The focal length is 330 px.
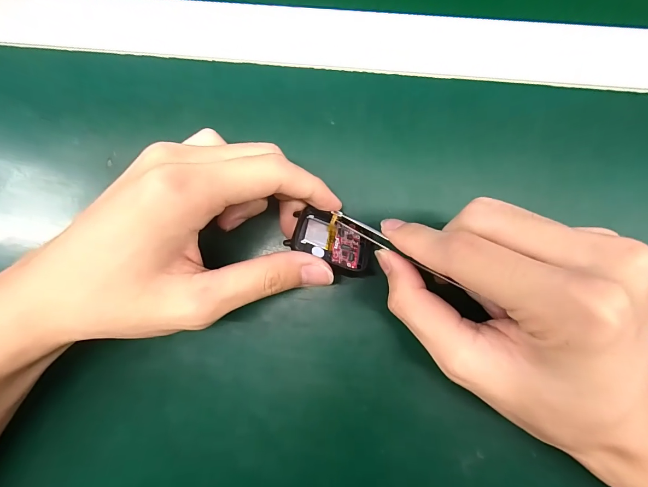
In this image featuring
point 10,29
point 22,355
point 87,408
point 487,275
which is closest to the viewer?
point 487,275

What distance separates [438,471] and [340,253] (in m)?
0.14

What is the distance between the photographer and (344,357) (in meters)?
0.19

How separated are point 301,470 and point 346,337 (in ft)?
0.25

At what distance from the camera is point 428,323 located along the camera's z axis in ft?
0.50

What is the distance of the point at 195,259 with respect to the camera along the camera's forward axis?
159 mm

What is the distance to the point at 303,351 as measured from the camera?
0.644ft

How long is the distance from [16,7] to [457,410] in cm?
38.7

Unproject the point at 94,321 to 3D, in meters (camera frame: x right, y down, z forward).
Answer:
(-0.100, 0.034, 0.146)

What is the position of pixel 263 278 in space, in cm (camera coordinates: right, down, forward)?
(-2.9, 1.7, 15.8)

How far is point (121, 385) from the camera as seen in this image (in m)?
0.20

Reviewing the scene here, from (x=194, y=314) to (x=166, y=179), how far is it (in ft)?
0.20

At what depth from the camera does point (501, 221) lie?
134 millimetres

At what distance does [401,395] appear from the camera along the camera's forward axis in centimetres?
18.9

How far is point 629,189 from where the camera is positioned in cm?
19.5

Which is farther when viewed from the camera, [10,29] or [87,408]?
[10,29]

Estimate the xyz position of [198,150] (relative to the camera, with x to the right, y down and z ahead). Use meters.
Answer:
(-0.059, -0.044, 0.157)

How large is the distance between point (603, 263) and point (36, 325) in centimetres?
22.7

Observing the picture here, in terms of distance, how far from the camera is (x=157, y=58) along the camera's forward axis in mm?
218

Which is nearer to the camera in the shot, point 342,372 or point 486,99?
point 342,372

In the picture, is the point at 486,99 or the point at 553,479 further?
the point at 486,99

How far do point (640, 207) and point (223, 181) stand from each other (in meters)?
0.24

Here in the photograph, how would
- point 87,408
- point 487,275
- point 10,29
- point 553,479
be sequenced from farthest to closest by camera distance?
point 10,29 → point 87,408 → point 553,479 → point 487,275
